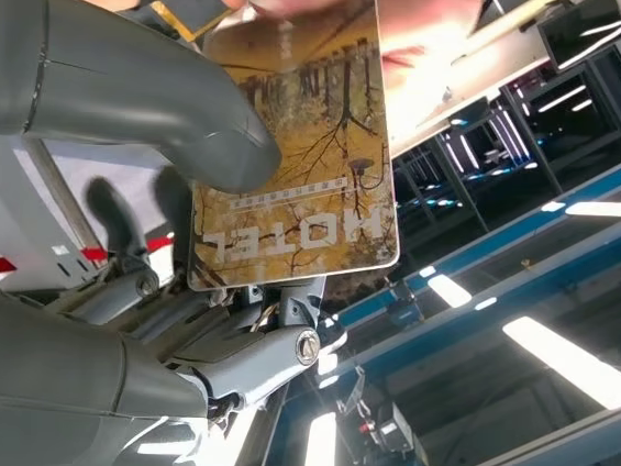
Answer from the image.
<question>What's the camera's distance to the spot at (87, 265) in metres?</question>
<answer>1.31 metres</answer>
<question>What's the camera's distance to the spot at (558, 21) in metres?</question>
<answer>2.53 metres</answer>
<question>What's the camera's distance to the spot at (521, 462) in metres?</question>
<answer>1.93 metres</answer>
<question>What's the camera's distance to the spot at (50, 280) in metres?</question>
<answer>1.22 metres</answer>
<question>What's the camera's distance to the spot at (576, 32) in metres?</question>
<answer>2.52 metres</answer>
<question>What's the camera's distance to the spot at (552, 37) in metres?</question>
<answer>2.56 metres</answer>
